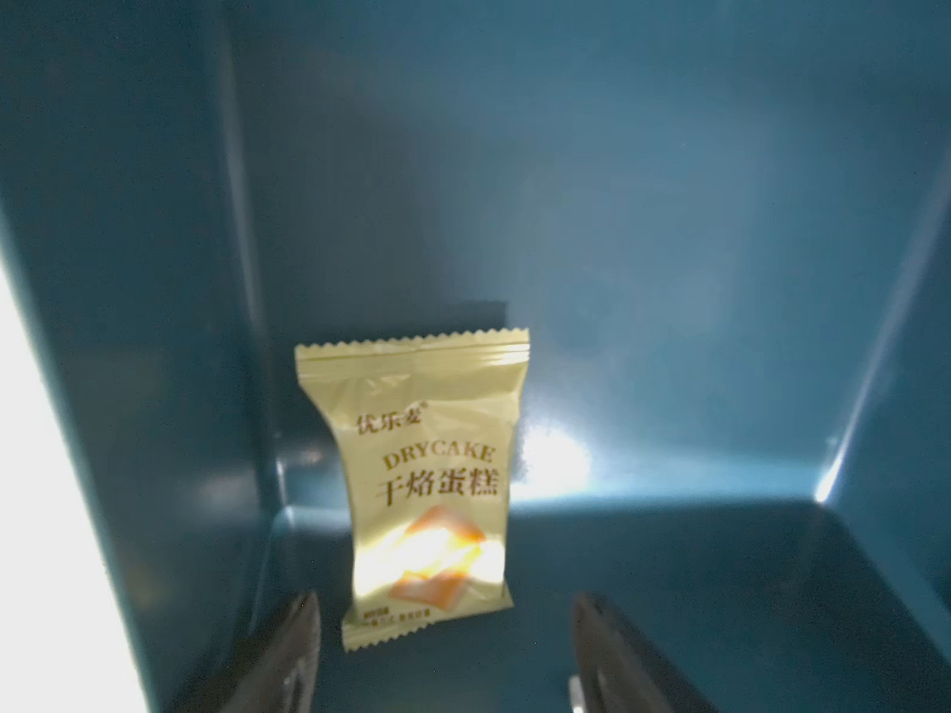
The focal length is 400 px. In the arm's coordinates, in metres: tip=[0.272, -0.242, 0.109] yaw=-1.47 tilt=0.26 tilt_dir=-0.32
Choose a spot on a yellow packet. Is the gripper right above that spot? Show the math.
Yellow packet: at (418, 402)
Spot straight below the gripper: (418, 526)
Error right in the picture ≈ 0.002 m
Error up in the picture ≈ 0.037 m
Picture right, in the arm's axes = (cos(yaw), sin(yaw)) = (cos(-1.47), sin(-1.47)) = (0.101, -0.995)
Picture up, in the arm's axes = (-sin(yaw), cos(yaw)) = (0.995, 0.101)
Move = error right × picture right + error up × picture up = 0.002 × (0.101, -0.995) + 0.037 × (0.995, 0.101) = (0.037, 0.002) m
Target = tip + move = (0.272, -0.242) + (0.037, 0.002) = (0.309, -0.240) m
Length of the move = √(0.037² + 0.002²) = 0.037 m
Lined up (within 0.02 m)? 0.037 ≥ 0.02, so no
